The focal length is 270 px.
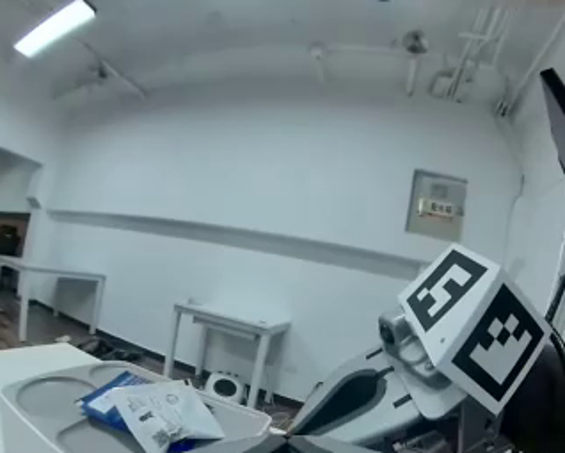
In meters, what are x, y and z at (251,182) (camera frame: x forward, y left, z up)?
(2.492, 0.278, 0.405)

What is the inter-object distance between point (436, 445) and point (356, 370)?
0.083 meters

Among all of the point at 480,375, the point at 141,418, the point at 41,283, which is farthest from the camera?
the point at 41,283

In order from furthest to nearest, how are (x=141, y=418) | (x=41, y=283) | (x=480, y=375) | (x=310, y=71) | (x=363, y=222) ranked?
(x=41, y=283), (x=310, y=71), (x=363, y=222), (x=141, y=418), (x=480, y=375)

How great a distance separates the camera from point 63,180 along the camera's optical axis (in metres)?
3.354

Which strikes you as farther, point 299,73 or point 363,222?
point 299,73

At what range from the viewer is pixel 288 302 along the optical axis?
2.206 m

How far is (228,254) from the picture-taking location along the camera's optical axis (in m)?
2.464

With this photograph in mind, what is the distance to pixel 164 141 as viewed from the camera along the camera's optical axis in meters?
2.921

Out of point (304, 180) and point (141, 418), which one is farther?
point (304, 180)

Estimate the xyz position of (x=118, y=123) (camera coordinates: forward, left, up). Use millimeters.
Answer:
(3250, 2076, 1425)

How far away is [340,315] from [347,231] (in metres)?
0.683

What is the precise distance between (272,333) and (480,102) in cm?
273.8

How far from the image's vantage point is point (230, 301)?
233.8 centimetres

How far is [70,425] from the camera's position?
0.154m

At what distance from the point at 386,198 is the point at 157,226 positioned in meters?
2.246

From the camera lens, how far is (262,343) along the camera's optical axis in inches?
64.75

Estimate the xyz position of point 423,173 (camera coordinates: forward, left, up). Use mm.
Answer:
(2137, -1147, 482)

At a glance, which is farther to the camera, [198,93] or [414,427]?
[198,93]

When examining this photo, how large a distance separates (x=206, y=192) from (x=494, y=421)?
266.1cm

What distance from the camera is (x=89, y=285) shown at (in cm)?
281.5

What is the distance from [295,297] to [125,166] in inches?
98.47

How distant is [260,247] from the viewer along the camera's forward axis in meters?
2.404
